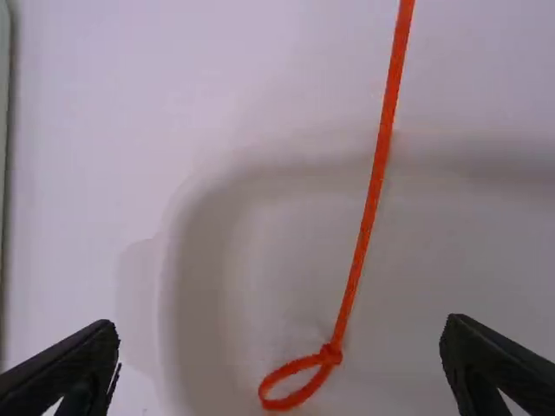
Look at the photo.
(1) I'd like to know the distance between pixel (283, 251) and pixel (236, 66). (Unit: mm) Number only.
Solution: 105
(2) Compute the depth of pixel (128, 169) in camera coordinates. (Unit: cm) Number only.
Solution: 20.9
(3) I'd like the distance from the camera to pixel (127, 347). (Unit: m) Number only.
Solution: 0.209
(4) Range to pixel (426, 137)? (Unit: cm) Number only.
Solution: 15.7
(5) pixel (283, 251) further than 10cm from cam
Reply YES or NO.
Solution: YES
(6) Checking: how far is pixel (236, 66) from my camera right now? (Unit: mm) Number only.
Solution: 188
